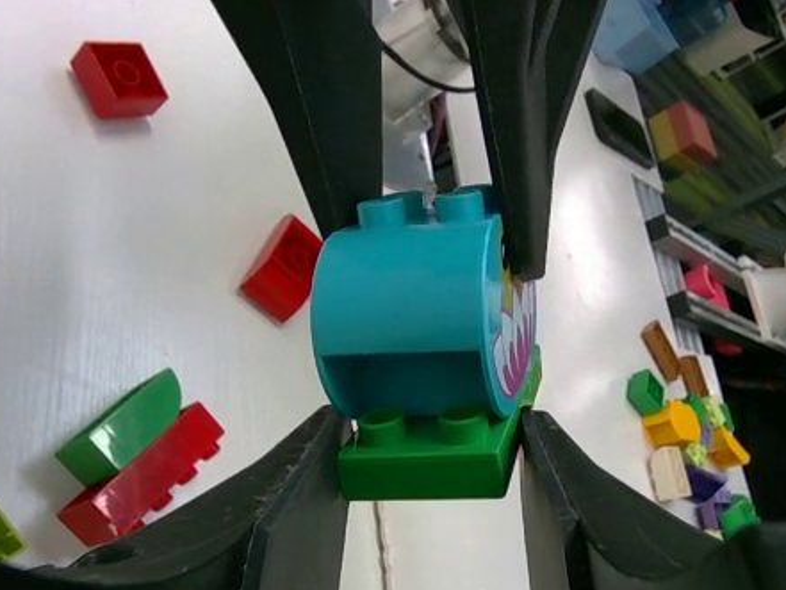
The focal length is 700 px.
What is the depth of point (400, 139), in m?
0.515
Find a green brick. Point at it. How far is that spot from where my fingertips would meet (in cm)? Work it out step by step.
Where the fingertips would meet: at (434, 426), depth ≈ 14.9 cm
Green brick: at (132, 423), depth ≈ 28.2 cm
Ahead = object depth - fingertip depth = 28.2 - 14.9 = 13.3 cm
Right of the fingertips ≈ -12.9 cm
Down from the fingertips ≈ 1.5 cm
Total distance = sqrt(ahead^2 + right^2 + down^2) = sqrt(13.3^2 + (-12.9)^2 + 1.5^2) = 18.6 cm
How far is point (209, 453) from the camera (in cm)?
30.6
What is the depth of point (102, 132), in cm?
34.9
